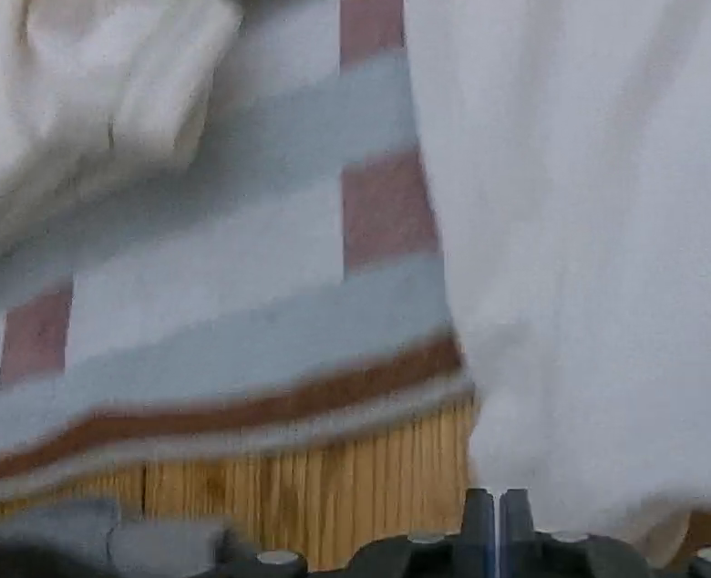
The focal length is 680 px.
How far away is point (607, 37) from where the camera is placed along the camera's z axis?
0.871 feet

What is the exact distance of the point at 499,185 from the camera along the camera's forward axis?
0.257 metres

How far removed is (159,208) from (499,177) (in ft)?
0.598

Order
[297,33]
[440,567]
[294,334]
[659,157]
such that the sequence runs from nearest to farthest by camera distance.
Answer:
[440,567]
[659,157]
[294,334]
[297,33]

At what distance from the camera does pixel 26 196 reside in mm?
372

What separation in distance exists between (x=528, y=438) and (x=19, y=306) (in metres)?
0.305

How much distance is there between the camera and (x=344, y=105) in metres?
0.322

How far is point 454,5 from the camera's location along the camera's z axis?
1.026 feet

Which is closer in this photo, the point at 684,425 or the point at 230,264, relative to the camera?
the point at 684,425

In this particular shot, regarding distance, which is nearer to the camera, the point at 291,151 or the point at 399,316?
the point at 399,316

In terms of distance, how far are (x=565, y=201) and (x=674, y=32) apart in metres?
0.097

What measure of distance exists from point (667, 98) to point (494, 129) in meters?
0.071

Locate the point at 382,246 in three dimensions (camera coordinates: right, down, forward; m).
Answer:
(0.011, -0.017, 0.275)

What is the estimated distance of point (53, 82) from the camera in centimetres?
30.8

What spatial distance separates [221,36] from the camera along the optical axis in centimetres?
32.7

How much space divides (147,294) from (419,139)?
0.488ft

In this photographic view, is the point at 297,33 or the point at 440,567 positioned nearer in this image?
the point at 440,567

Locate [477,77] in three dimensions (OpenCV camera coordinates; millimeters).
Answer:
(50, -93, 287)

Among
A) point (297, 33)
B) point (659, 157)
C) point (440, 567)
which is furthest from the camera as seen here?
point (297, 33)

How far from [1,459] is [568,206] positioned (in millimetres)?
303

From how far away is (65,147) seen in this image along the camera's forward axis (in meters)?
0.320

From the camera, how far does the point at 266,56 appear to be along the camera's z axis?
0.368 m

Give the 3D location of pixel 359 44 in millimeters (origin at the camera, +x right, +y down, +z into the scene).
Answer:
(-2, -126, 339)
